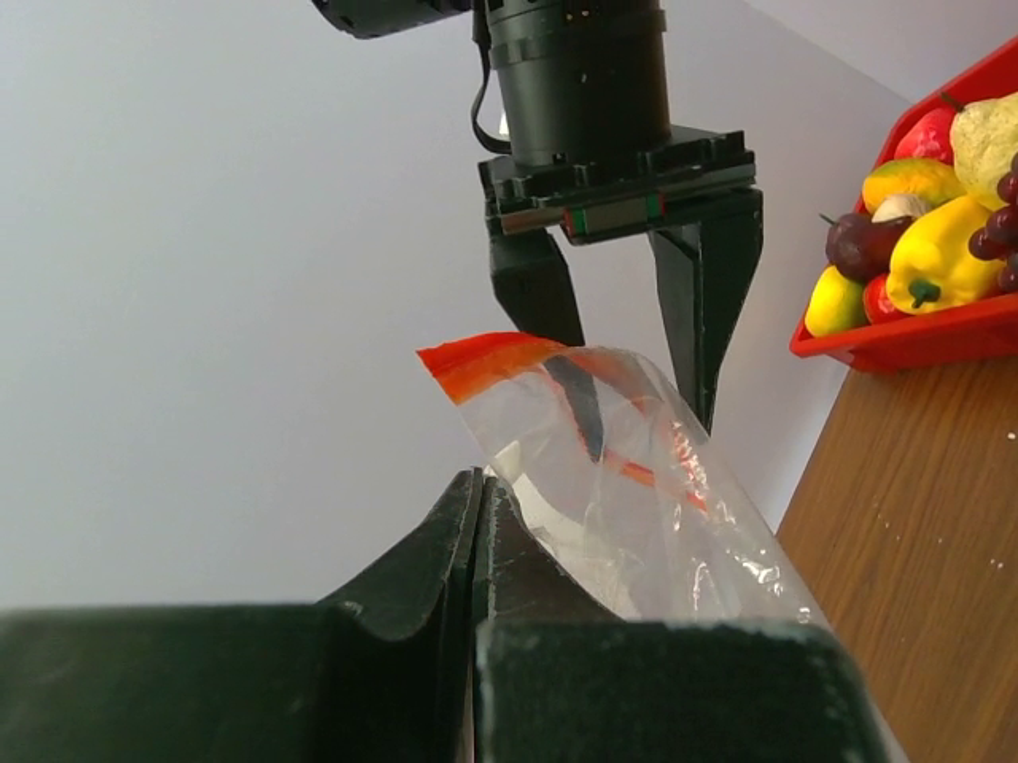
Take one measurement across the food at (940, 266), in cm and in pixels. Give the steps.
True size ≈ 6.9 cm
Opposite edges: (927, 212), (951, 307)
Size in pixels = √((951 − 927)² + (307 − 212)²) = 98 px
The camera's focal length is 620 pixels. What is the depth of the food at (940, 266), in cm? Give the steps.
Distance = focal length × true size / size in pixels = 620 × 6.9 / 98 = 43.7 cm
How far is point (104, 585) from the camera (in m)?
0.561
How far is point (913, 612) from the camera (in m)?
0.422
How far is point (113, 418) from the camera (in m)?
0.572
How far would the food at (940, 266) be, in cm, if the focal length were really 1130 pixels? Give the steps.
Distance = focal length × true size / size in pixels = 1130 × 6.9 / 98 = 79.6 cm
